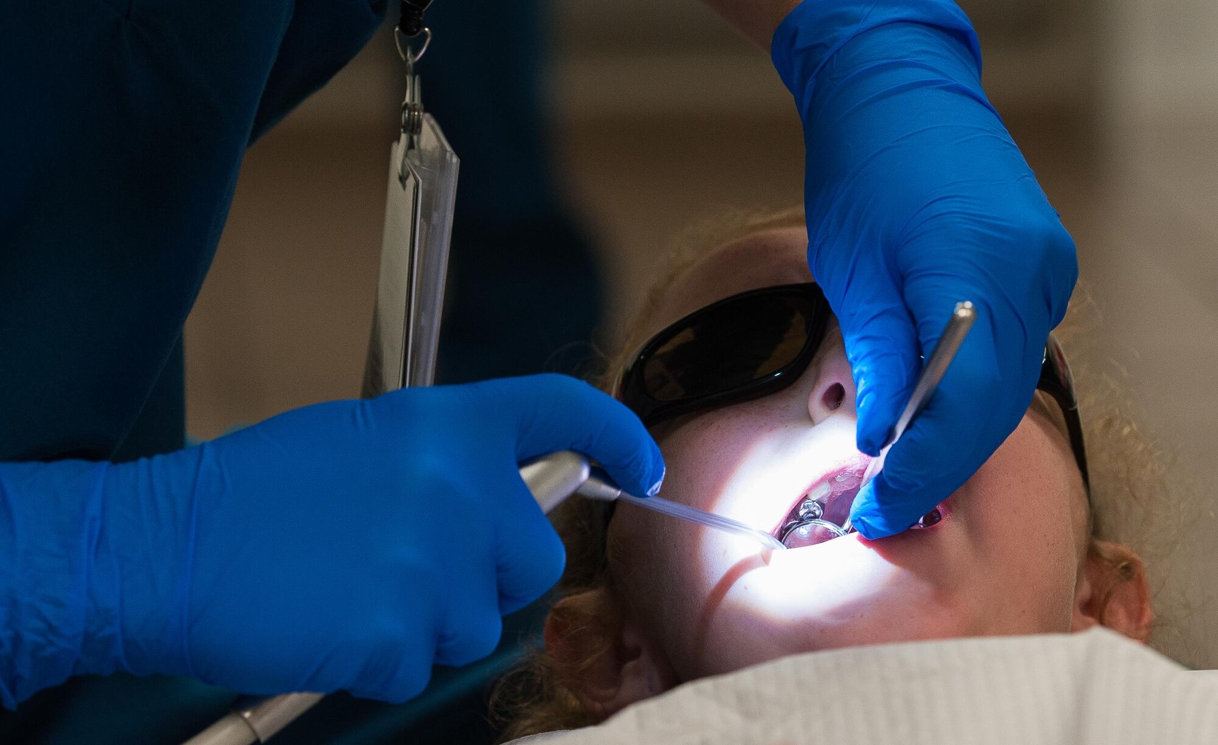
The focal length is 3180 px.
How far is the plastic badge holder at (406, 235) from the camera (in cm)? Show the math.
Edge pixels: (431, 114), (396, 390)
Physical span ≈ 8.4 cm
Span in pixels = √((431 − 396)² + (390 − 114)²) = 278 px
Depth = focal length × physical span / span in pixels = 3180 × 8.4 / 278 = 96.1 cm
